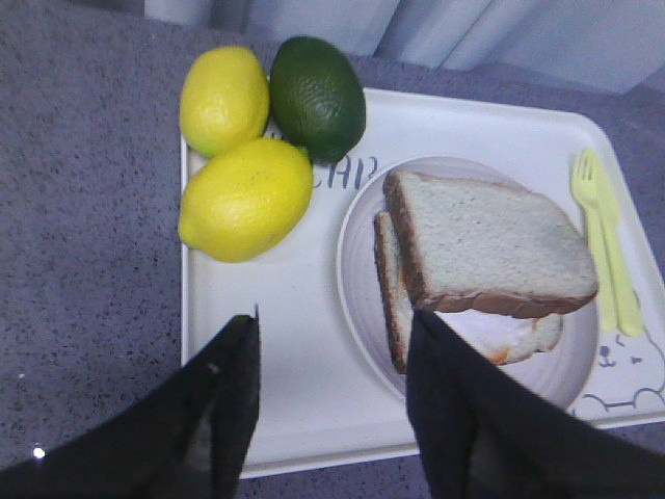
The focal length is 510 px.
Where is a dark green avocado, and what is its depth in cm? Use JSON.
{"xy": [317, 99], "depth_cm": 32.6}
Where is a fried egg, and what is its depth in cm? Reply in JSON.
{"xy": [514, 335], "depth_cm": 34.9}
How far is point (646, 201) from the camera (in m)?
0.492
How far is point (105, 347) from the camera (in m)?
0.287
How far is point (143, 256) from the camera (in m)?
0.315
